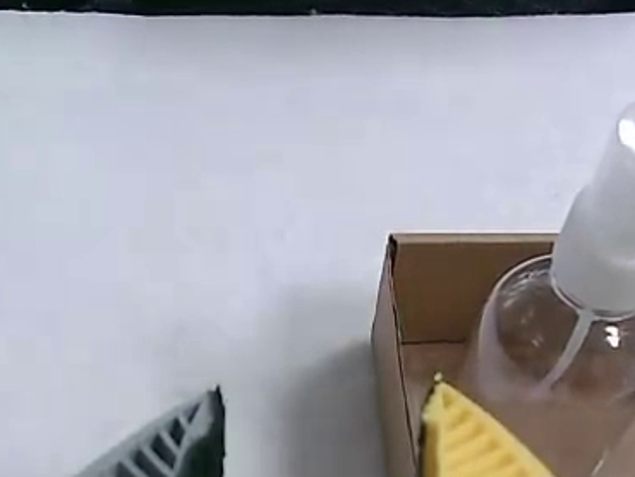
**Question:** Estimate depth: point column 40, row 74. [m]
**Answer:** 0.412 m

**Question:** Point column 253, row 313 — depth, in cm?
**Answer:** 30.8 cm

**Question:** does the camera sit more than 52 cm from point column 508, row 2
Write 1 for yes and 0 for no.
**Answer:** 1

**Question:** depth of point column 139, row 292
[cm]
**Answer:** 31.2 cm

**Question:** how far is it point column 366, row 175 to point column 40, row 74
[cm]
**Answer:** 18.7 cm

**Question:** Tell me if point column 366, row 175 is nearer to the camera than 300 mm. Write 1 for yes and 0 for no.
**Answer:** 0

